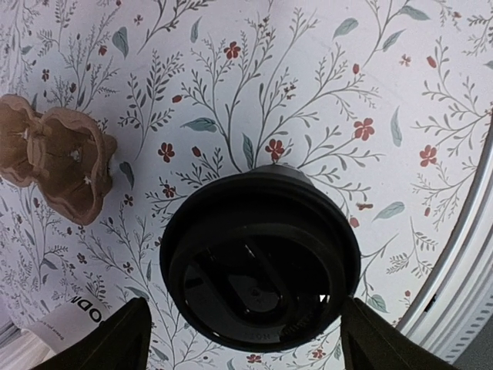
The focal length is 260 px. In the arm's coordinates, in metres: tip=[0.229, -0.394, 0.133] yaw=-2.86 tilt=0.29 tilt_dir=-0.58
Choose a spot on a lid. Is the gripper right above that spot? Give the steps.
Lid: pixel (260, 258)
Where the gripper would land: (247, 307)
Error right in the picture ≈ 0.006 m
Error up in the picture ≈ 0.024 m
Picture right, in the arm's axes = (cos(yaw), sin(yaw)) = (cos(-2.86), sin(-2.86)) = (-0.961, -0.278)
Picture up, in the arm's axes = (-sin(yaw), cos(yaw)) = (0.278, -0.961)
Move = error right × picture right + error up × picture up = 0.006 × (-0.961, -0.278) + 0.024 × (0.278, -0.961) = (0.001, -0.025) m
New position = tip + move = (0.229, -0.394) + (0.001, -0.025) = (0.230, -0.419) m
Distance to move = √(0.001² + (-0.025)²) = 0.025 m
Lined up (within 0.02 m)? 0.025 ≥ 0.02, so no
